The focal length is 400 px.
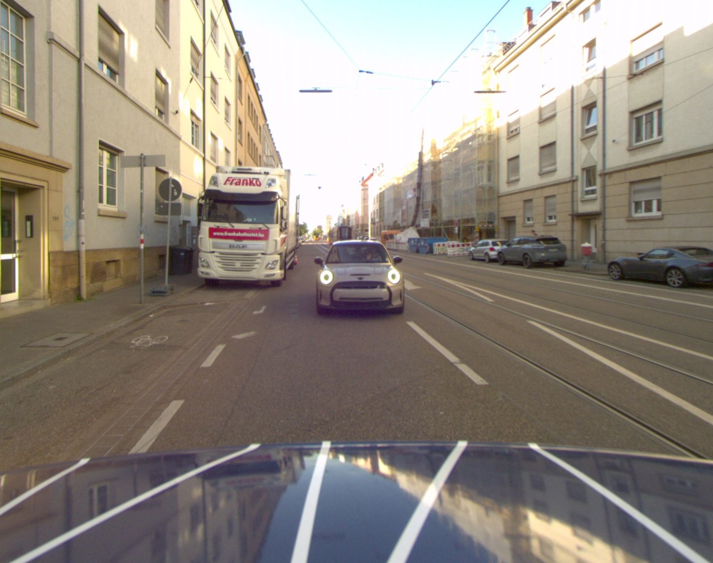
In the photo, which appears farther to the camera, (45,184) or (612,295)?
(612,295)

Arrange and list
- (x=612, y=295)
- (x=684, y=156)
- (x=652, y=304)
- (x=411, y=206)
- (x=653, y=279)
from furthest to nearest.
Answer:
1. (x=411, y=206)
2. (x=684, y=156)
3. (x=653, y=279)
4. (x=612, y=295)
5. (x=652, y=304)

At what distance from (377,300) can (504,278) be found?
395 inches

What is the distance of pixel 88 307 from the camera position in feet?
27.9

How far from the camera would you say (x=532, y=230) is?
27374mm

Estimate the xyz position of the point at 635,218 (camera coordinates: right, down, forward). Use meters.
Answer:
(12.59, -2.95, 19.10)

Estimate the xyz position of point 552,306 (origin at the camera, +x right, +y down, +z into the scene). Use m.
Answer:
(4.46, 0.53, 9.72)

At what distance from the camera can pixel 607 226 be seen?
2077 cm

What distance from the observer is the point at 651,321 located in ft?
27.1

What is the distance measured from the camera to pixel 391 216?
62.7 meters

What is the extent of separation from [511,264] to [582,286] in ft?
34.3

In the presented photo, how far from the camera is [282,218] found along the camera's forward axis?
1218 cm

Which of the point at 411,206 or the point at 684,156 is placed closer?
the point at 684,156

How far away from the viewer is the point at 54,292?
25.8ft

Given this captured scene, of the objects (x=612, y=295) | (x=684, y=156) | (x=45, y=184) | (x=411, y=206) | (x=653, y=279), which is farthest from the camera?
(x=411, y=206)

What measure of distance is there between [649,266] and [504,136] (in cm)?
1977

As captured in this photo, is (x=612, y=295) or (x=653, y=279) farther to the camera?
(x=653, y=279)

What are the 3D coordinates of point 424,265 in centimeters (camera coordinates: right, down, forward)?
(363, -95, 2235)

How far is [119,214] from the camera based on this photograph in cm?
1072

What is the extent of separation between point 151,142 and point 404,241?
111 ft

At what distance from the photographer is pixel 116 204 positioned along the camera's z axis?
1066 cm

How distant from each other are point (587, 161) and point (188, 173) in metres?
20.3

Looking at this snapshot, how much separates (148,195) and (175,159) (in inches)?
125
